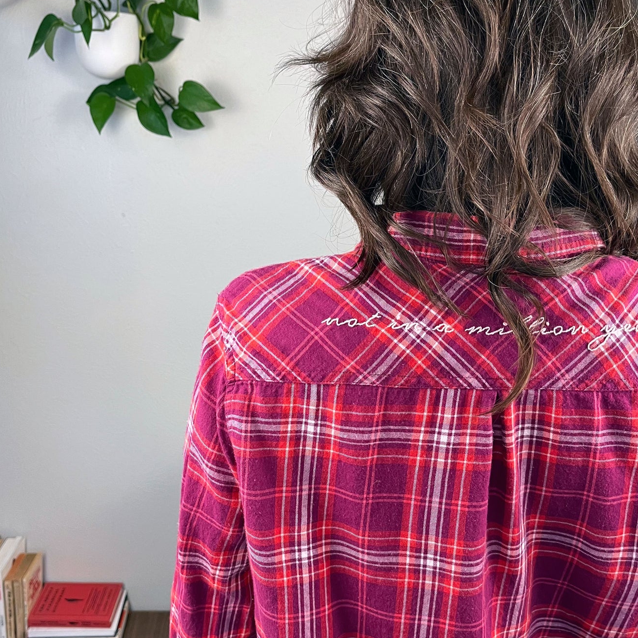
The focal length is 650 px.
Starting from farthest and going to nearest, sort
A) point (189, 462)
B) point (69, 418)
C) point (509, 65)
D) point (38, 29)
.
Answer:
1. point (69, 418)
2. point (38, 29)
3. point (189, 462)
4. point (509, 65)

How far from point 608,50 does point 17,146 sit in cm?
139

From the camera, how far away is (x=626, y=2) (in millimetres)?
516

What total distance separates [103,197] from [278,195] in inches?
16.5

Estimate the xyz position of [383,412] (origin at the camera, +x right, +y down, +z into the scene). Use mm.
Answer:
(56, 82, 571)

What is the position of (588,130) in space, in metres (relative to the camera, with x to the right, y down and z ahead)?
(0.22, -0.15, 0.53)

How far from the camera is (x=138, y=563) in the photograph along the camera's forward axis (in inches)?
71.7

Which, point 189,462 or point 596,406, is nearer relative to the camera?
point 596,406

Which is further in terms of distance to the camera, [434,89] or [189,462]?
[189,462]

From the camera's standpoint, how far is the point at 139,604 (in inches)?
72.5

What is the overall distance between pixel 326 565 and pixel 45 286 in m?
1.23

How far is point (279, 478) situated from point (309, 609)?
146 mm

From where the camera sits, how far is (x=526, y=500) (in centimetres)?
62

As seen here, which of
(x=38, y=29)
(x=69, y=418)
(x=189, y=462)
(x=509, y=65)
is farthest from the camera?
(x=69, y=418)

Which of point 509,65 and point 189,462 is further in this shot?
point 189,462

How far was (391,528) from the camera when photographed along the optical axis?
0.60 meters

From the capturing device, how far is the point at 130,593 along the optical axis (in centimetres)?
183

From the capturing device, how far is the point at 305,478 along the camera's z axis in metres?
0.61

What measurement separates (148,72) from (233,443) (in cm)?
105

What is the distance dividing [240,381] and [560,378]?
282mm

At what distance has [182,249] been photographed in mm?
1607

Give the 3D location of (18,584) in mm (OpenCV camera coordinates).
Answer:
(-758, 669, 1660)

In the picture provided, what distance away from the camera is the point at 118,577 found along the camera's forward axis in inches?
71.9
